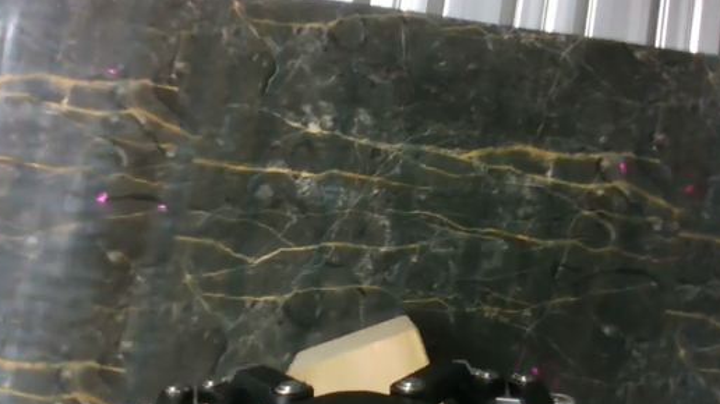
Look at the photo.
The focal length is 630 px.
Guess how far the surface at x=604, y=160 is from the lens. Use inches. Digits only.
13.0
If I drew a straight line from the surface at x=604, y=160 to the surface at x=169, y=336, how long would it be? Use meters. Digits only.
0.241
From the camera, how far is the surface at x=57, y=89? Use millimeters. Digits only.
329
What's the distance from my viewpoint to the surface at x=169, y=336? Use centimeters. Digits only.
31.9
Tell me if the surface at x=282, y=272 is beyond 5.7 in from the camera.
yes
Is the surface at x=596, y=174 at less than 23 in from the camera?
yes
